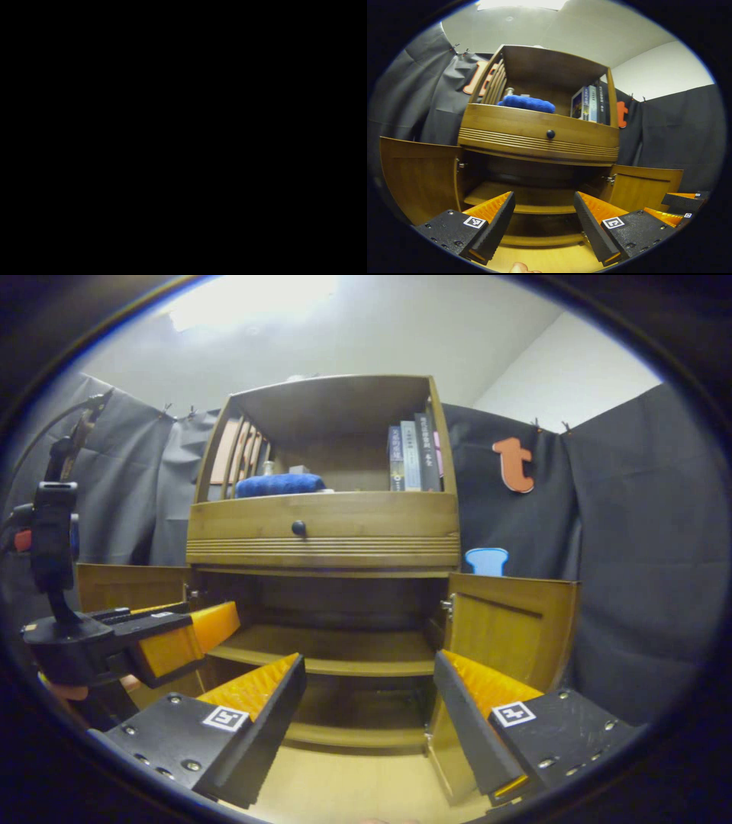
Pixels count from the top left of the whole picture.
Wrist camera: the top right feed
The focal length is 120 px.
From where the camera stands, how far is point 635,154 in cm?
83.7

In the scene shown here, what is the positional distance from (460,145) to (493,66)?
78.1 centimetres

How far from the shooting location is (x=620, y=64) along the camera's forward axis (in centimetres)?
135.2

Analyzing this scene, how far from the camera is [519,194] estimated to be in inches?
19.34

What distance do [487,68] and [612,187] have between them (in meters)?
0.683

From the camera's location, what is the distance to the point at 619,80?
1.349 meters

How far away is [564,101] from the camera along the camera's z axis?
2.528ft

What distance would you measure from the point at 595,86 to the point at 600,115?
8.98 inches

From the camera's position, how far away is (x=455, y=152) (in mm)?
266

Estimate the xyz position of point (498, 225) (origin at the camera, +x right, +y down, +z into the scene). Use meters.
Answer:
(-0.042, 0.085, 0.069)

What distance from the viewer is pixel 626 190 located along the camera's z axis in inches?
10.85

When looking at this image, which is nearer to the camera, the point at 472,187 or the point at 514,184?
the point at 472,187

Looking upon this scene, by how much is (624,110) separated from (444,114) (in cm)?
130.6

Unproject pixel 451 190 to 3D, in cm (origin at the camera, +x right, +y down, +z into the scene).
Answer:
(-27.8, 17.6, 22.8)

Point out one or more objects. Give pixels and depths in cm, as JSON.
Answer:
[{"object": "dark knob", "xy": [550, 134], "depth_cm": 32.9}]

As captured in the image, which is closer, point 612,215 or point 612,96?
point 612,215

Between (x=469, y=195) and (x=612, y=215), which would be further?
(x=469, y=195)

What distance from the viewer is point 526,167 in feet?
2.190
